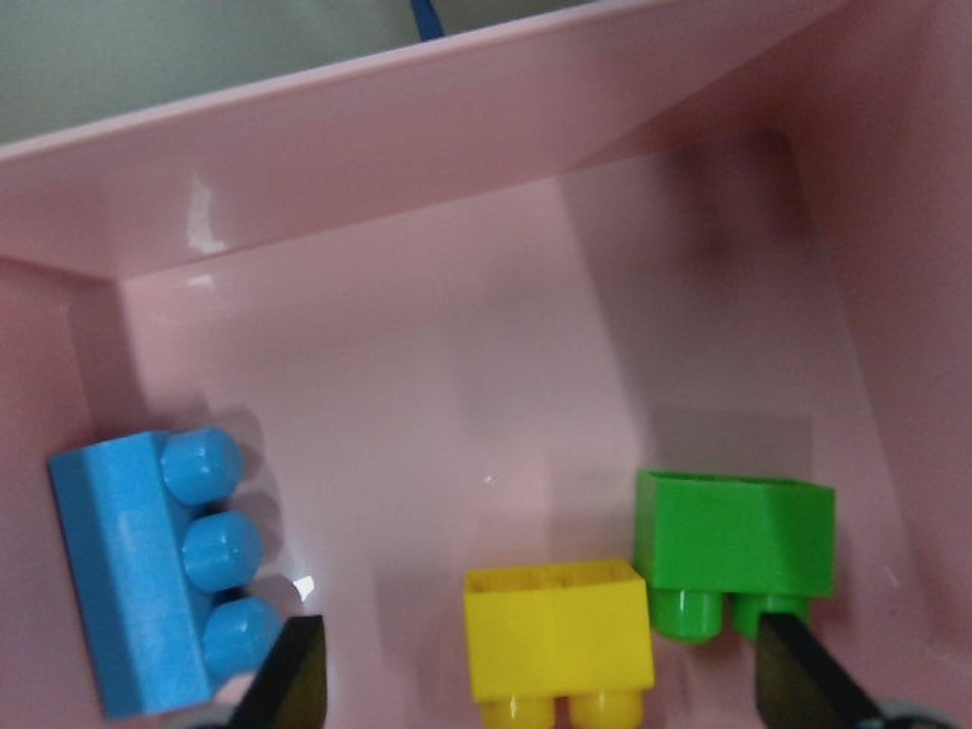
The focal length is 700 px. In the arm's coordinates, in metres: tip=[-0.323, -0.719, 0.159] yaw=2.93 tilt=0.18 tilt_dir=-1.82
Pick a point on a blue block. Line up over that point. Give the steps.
Blue block: at (157, 561)
Spot straight below the gripper: (523, 537)
Offset right in the picture: about -0.124 m
Offset up in the picture: about 0.000 m
Picture right, in the arm's axes = (cos(yaw), sin(yaw)) = (cos(2.93), sin(2.93)) = (-0.978, 0.210)
Picture up, in the arm's axes = (-sin(yaw), cos(yaw)) = (-0.210, -0.978)
Move = offset right * picture right + offset up * picture up = -0.124 * (-0.978, 0.210) + 0.000 * (-0.210, -0.978) = (0.121, -0.026) m
Goal = tip + move = (-0.323, -0.719) + (0.121, -0.026) = (-0.202, -0.745) m
Distance to move = sqrt(0.121^2 + (-0.026)^2) = 0.124 m
Lined up before moving (within 0.02 m)? 0.124 >= 0.02, so no
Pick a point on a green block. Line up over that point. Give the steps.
Green block: at (751, 539)
Spot straight below the gripper: (523, 537)
Offset right in the picture: about 0.072 m
Offset up in the picture: about 0.005 m
Picture right, in the arm's axes = (cos(yaw), sin(yaw)) = (cos(2.93), sin(2.93)) = (-0.978, 0.210)
Picture up, in the arm's axes = (-sin(yaw), cos(yaw)) = (-0.210, -0.978)
Move = offset right * picture right + offset up * picture up = 0.072 * (-0.978, 0.210) + 0.005 * (-0.210, -0.978) = (-0.071, 0.010) m
Goal = tip + move = (-0.323, -0.719) + (-0.071, 0.010) = (-0.394, -0.709) m
Distance to move = sqrt((-0.071)^2 + 0.010^2) = 0.072 m
Lined up before moving (within 0.02 m)? 0.072 >= 0.02, so no
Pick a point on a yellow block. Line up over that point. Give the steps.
Yellow block: at (552, 629)
Spot straight below the gripper: (523, 537)
Offset right in the picture: about 0.007 m
Offset up in the picture: about -0.023 m
Picture right, in the arm's axes = (cos(yaw), sin(yaw)) = (cos(2.93), sin(2.93)) = (-0.978, 0.210)
Picture up, in the arm's axes = (-sin(yaw), cos(yaw)) = (-0.210, -0.978)
Move = offset right * picture right + offset up * picture up = 0.007 * (-0.978, 0.210) + (-0.023) * (-0.210, -0.978) = (-0.002, 0.024) m
Goal = tip + move = (-0.323, -0.719) + (-0.002, 0.024) = (-0.325, -0.695) m
Distance to move = sqrt((-0.002)^2 + 0.024^2) = 0.024 m
Lined up before moving (within 0.02 m)? 0.024 >= 0.02, so no
